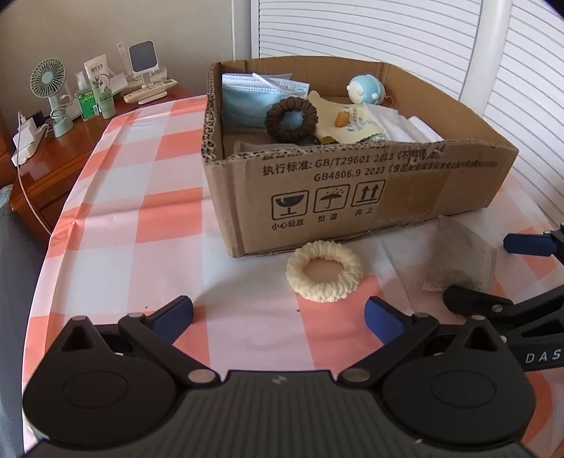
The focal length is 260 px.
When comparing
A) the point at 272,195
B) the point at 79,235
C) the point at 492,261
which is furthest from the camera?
the point at 79,235

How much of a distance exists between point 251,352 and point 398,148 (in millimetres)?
138

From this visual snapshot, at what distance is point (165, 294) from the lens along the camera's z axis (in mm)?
157

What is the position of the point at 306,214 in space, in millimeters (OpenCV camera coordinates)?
(16, -13, 150)

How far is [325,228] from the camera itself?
0.543ft

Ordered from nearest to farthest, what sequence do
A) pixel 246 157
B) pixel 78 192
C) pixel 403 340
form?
pixel 403 340, pixel 246 157, pixel 78 192

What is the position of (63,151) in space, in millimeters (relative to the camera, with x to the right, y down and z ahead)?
(-454, -181, 394)

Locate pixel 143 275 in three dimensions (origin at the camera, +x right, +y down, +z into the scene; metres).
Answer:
(-0.093, 0.027, 0.164)

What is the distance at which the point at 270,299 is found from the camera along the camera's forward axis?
0.512 feet

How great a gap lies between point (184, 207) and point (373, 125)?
0.584 feet

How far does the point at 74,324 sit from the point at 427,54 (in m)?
0.607

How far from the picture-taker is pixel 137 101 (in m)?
0.496

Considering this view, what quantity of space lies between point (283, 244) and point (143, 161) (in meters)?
0.189

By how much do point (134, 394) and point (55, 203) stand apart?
54.8cm

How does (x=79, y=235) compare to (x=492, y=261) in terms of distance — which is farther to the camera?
(x=79, y=235)

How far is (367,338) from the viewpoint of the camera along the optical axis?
139mm

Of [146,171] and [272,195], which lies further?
[146,171]

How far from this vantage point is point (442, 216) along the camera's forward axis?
0.186 meters

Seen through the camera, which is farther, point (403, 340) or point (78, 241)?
point (78, 241)

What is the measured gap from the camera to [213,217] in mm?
197

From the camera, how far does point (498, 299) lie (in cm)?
10.7

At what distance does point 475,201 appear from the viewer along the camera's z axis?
0.611ft

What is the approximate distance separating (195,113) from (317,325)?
311 millimetres
